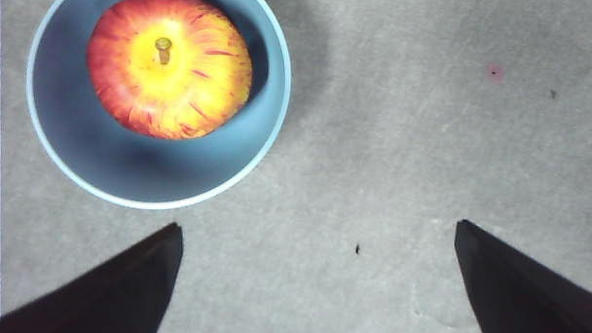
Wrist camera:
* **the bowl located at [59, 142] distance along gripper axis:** 0.081 meters.
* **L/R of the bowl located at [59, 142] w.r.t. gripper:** Left.
